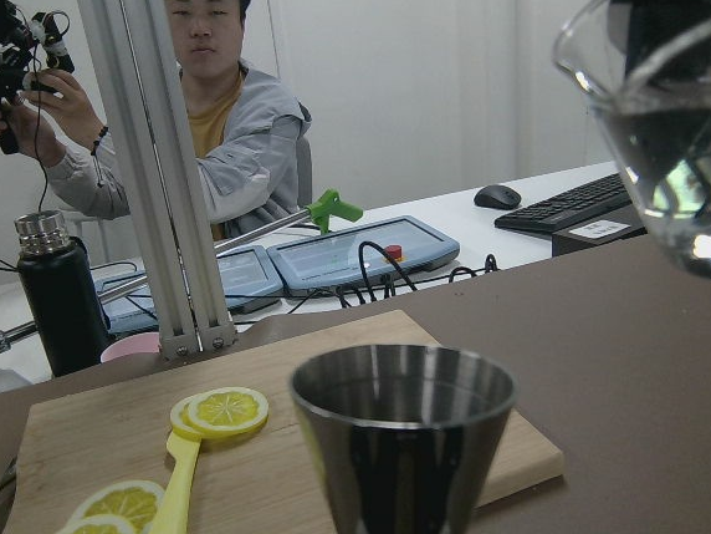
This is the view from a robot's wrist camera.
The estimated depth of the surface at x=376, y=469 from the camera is 14.0cm.
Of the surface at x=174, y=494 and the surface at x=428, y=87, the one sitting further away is the surface at x=428, y=87.
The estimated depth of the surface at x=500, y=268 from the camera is 93.5cm.
